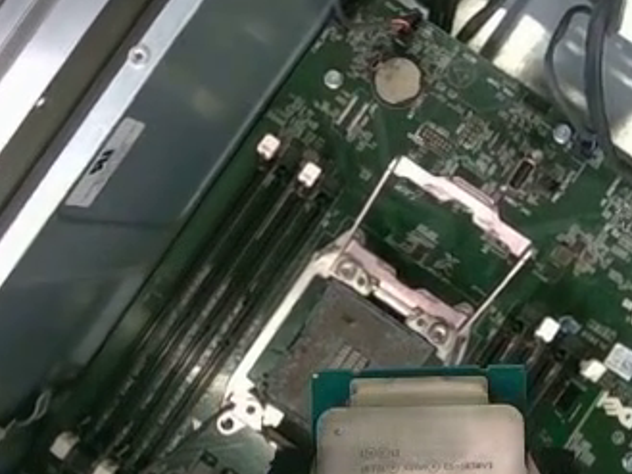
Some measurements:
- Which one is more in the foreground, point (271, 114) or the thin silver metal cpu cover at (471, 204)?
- the thin silver metal cpu cover at (471, 204)
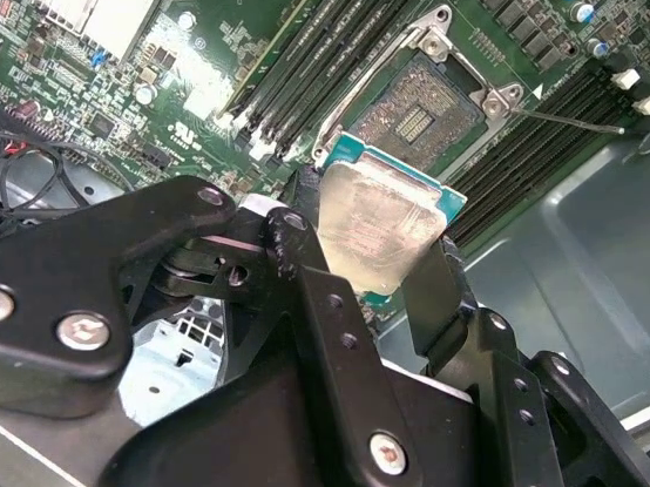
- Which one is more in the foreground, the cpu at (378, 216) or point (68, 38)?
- the cpu at (378, 216)
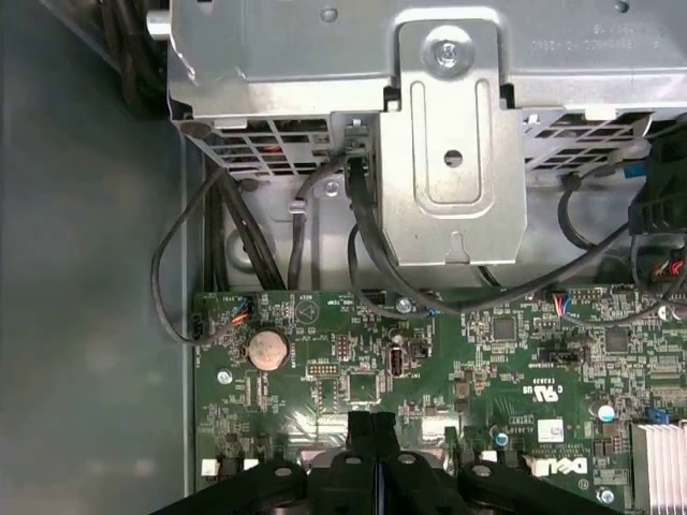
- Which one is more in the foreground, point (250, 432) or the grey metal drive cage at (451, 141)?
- the grey metal drive cage at (451, 141)
